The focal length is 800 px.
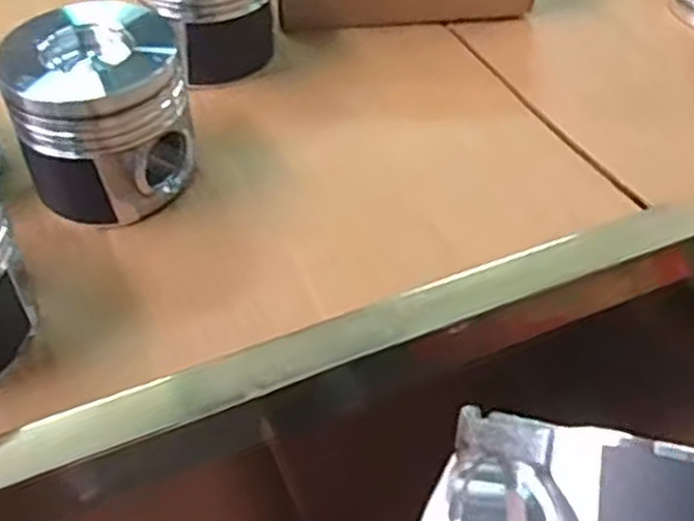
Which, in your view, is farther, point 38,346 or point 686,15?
point 686,15

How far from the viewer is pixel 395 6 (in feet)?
1.910

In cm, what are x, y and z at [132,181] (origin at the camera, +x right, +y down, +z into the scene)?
(-11.6, -4.3, 42.7)

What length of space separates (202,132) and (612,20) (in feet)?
1.095

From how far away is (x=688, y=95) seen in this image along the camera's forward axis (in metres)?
0.540

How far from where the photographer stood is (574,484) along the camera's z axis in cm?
19.1

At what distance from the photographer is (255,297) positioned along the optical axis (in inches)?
16.02

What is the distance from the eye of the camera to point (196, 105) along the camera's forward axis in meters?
0.517

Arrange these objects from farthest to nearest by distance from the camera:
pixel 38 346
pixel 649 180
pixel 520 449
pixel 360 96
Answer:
1. pixel 360 96
2. pixel 649 180
3. pixel 38 346
4. pixel 520 449

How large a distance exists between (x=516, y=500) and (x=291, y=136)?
0.329 m

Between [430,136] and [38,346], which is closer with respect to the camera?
[38,346]

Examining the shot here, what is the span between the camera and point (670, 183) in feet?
1.535

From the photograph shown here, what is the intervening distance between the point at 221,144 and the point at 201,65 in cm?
7.4

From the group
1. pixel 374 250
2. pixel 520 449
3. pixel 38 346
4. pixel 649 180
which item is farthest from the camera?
pixel 649 180

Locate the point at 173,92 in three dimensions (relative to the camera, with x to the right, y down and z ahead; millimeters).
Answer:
(-98, -94, 441)

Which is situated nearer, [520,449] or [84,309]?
[520,449]

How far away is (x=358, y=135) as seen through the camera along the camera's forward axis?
0.487 m

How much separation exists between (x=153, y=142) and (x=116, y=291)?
0.083 metres

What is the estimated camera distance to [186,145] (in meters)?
0.450

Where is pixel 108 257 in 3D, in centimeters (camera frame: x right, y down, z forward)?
(-12.9, -0.2, 43.1)

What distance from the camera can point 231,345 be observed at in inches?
15.24

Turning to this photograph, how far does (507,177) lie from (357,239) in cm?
10.9

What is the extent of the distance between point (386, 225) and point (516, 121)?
0.137 metres
